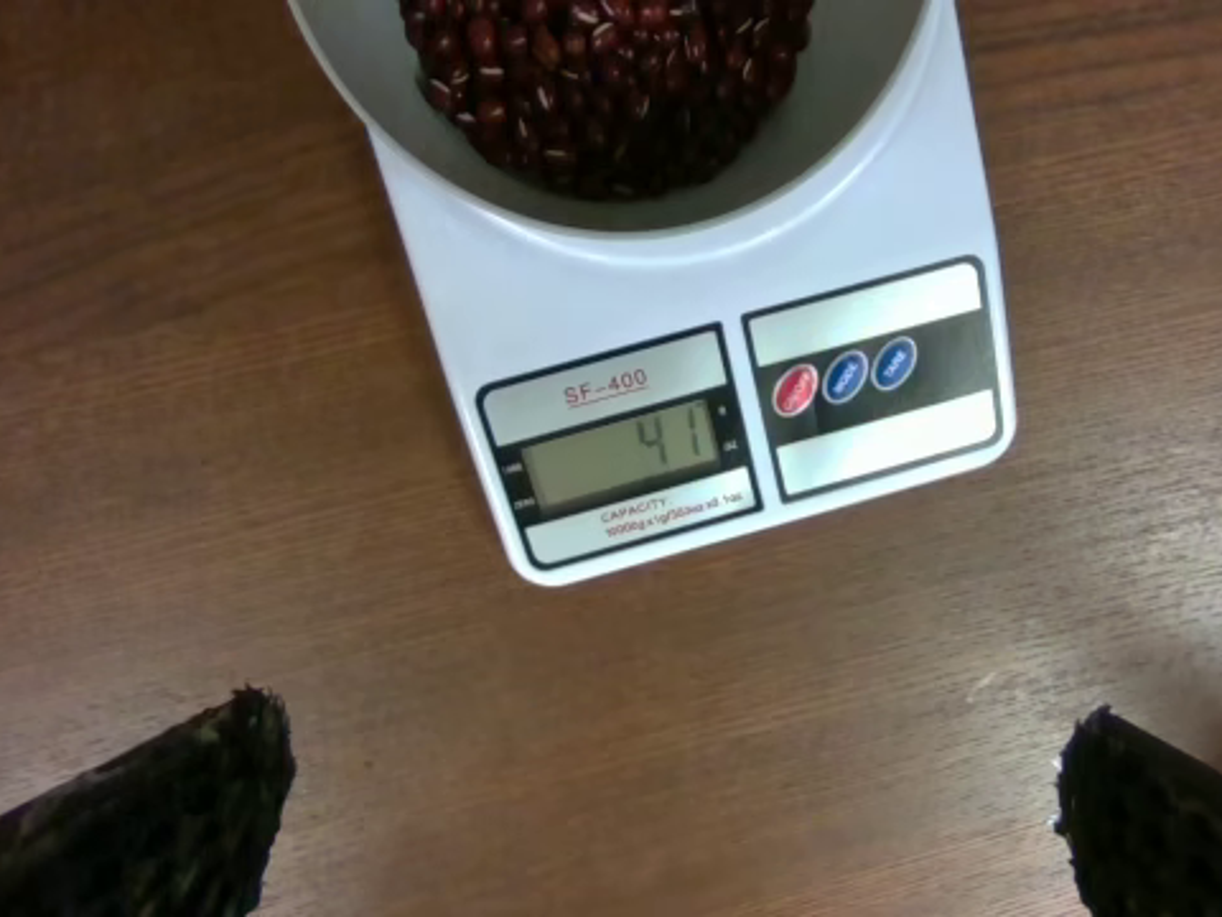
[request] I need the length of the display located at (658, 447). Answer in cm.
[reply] 5.1
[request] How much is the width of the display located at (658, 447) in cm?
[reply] 1.9
